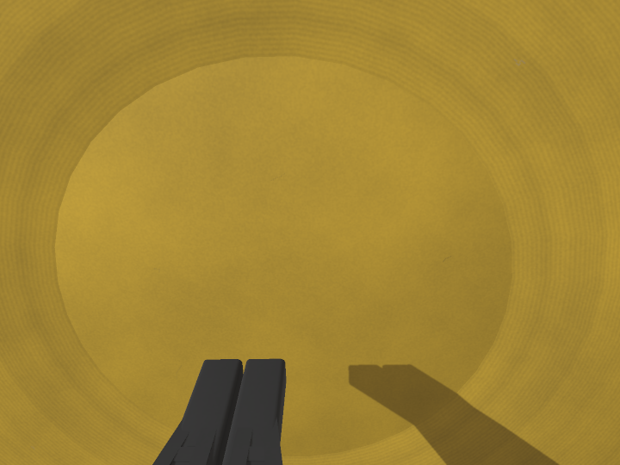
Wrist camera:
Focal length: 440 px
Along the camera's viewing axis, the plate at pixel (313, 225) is 12.8cm out.
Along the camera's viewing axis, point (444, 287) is 13.5cm out.
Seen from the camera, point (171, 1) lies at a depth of 10.1cm.
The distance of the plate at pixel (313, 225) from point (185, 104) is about 4.7cm.
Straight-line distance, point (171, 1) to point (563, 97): 9.4cm.
